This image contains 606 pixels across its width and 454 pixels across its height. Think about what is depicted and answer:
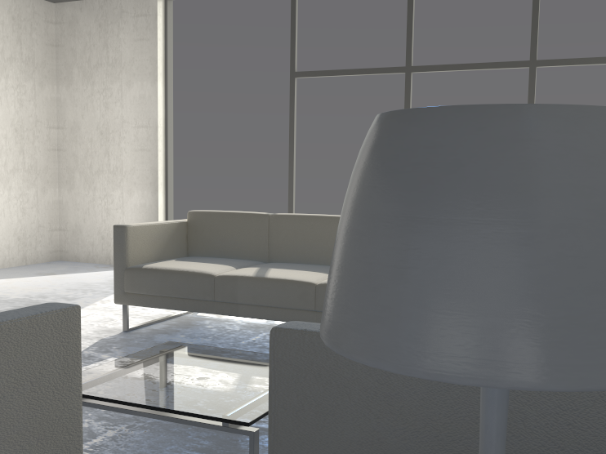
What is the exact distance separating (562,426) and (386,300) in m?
0.69

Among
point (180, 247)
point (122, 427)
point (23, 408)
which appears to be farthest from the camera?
point (180, 247)

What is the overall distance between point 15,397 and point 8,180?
5737mm

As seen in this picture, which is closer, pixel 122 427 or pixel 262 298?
pixel 122 427

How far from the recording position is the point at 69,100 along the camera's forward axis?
7078 mm

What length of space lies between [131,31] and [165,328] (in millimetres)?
3622

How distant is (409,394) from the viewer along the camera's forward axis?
4.03 ft

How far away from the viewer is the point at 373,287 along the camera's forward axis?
1.97 ft

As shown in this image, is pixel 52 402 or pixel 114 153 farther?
pixel 114 153

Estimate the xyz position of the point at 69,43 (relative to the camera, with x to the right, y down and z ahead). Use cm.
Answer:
(-224, -176, 703)

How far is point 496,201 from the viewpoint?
0.55 m

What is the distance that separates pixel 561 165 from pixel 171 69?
21.5 ft

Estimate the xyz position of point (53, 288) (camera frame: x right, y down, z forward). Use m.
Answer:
(-1.89, 0.47, 5.48)

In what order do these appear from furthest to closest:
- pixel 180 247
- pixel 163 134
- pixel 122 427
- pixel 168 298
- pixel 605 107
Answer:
pixel 163 134 → pixel 180 247 → pixel 168 298 → pixel 122 427 → pixel 605 107

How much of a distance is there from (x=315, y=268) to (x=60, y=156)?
4.16 meters

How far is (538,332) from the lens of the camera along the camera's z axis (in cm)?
53

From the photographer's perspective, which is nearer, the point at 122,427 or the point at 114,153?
the point at 122,427

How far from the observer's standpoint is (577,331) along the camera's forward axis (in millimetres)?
533

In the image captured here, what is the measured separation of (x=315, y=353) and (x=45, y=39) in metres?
6.53

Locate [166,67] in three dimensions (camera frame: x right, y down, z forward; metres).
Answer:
(-1.26, -1.47, 6.73)

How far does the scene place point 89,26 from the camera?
6926 mm

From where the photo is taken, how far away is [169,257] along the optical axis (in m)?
4.33

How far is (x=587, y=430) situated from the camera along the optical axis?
3.65 ft
